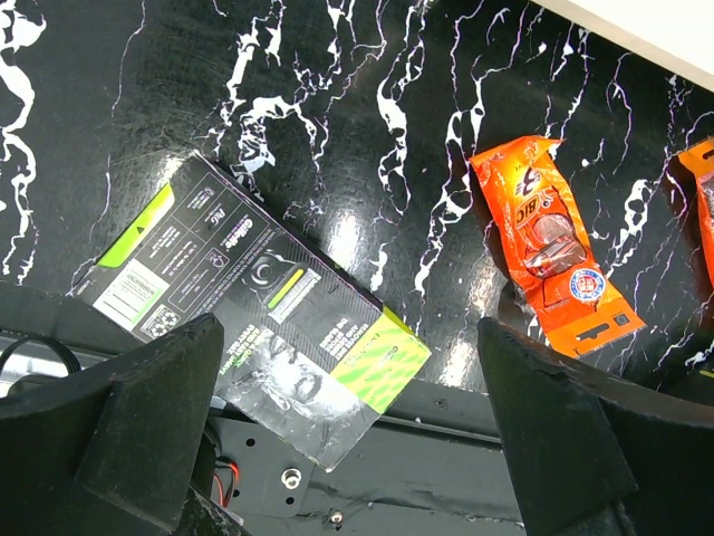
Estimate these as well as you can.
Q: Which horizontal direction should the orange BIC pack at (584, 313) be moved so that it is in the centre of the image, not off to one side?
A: left
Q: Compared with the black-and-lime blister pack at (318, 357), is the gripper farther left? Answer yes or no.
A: no
